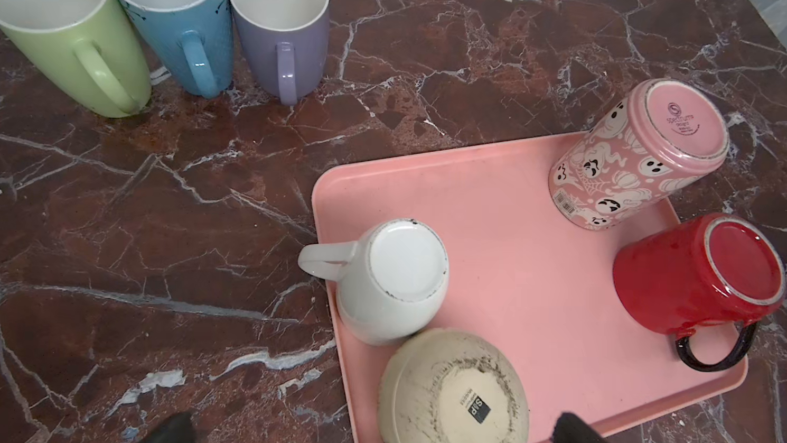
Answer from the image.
If the wrist rolled 180 degrees so the camera is upside down, would the cream mug at (x=451, y=420) show up to the left or right of the black handle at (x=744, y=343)?
right
To guide a person at the camera from the cream mug at (x=451, y=420) to the red mug at (x=702, y=275), do I say go right or left?
right
Suppose a haze effect is added that grows stronger toward the bottom of the picture; which of the red mug at (x=702, y=275) or the cream mug at (x=451, y=420) looks hazier?
the cream mug
From the camera's view, which way should the gripper move to reach the black handle: left or right?
right
